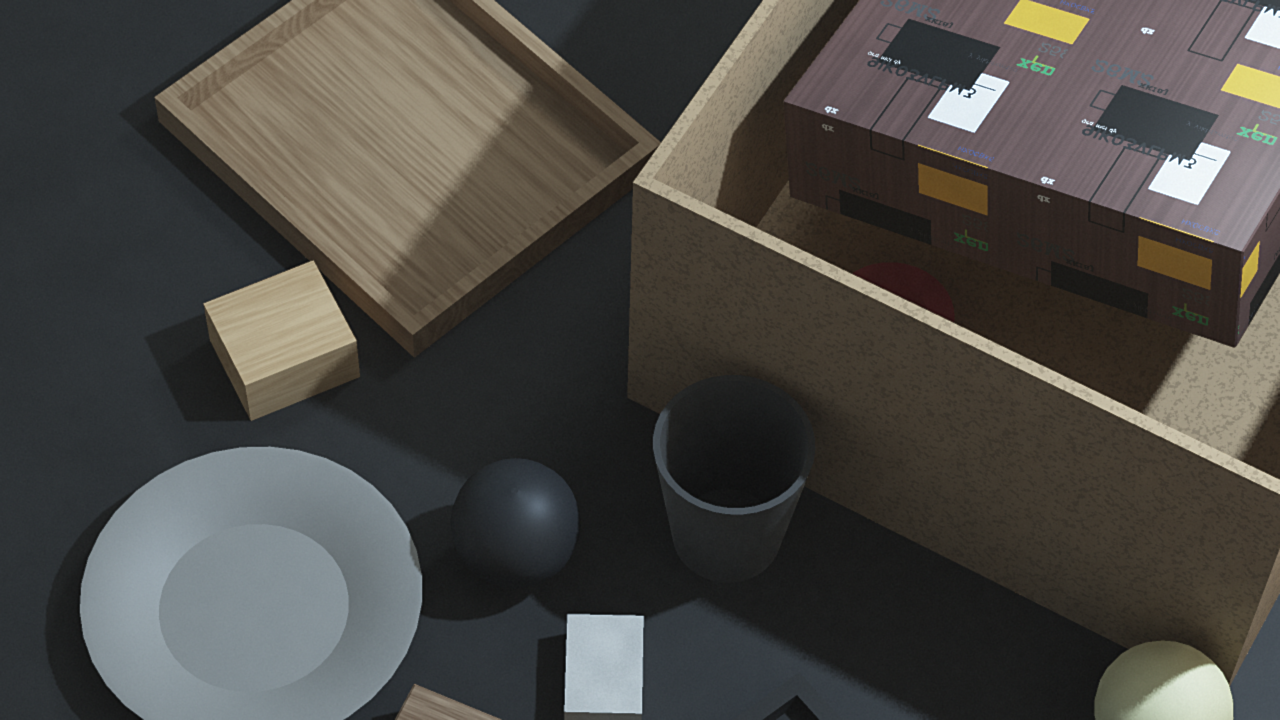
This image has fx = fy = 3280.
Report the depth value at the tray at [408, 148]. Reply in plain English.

Close to 5.2 feet.

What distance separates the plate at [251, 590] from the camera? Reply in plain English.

About 4.7 feet from the camera.

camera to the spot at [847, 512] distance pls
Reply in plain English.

Roughly 4.8 feet from the viewpoint.

